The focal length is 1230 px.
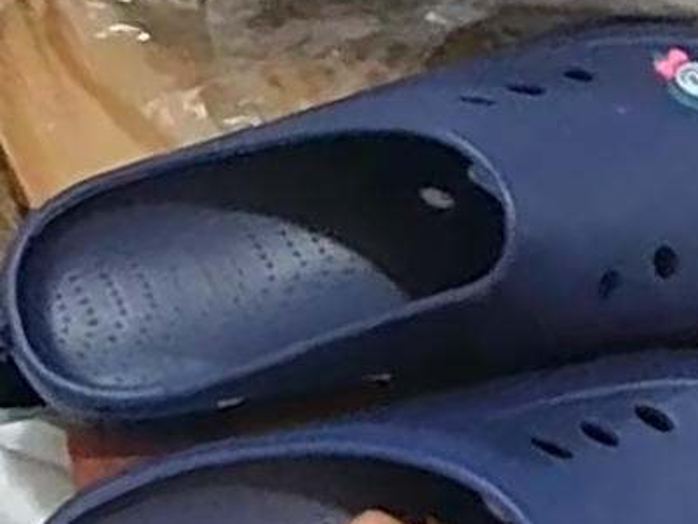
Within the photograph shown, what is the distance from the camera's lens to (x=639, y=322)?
0.411 metres

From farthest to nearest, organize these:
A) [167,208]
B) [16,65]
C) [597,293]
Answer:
[16,65] → [167,208] → [597,293]

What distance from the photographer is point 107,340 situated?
42.9 centimetres

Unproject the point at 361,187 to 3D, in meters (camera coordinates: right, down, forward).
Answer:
(0.005, -0.028, 0.458)

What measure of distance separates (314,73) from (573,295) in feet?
0.487

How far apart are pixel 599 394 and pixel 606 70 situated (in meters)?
0.111

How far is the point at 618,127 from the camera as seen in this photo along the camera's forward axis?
404 mm

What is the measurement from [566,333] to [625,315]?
0.067 feet

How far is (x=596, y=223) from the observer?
38.0 centimetres

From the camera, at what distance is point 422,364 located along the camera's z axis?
0.411 m

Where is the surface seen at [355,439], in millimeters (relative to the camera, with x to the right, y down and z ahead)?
(2, 55, 381)

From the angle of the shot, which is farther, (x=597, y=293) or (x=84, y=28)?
(x=84, y=28)

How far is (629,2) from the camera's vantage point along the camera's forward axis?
0.443 metres

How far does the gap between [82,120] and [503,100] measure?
0.563 ft

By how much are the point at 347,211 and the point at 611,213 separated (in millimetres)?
114

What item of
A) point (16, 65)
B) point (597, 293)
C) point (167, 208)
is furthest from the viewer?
point (16, 65)

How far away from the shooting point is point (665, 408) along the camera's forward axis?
40.0cm

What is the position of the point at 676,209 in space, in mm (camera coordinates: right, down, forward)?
(106, -17, 394)

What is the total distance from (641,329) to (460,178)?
0.090 metres

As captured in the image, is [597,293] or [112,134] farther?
[112,134]

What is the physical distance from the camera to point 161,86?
0.476 m

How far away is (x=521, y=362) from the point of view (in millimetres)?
415
